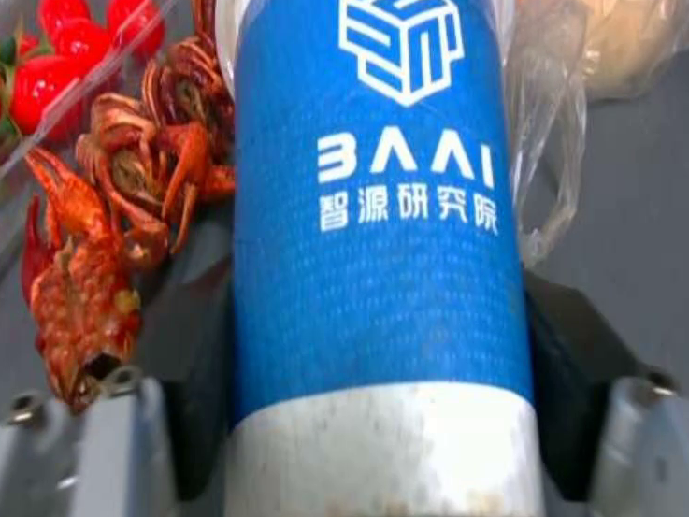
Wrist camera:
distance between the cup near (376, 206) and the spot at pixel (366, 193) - 3 millimeters
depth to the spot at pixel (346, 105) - 89 millimeters
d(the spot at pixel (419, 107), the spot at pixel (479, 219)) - 20 millimeters
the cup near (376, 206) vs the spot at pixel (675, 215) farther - the spot at pixel (675, 215)
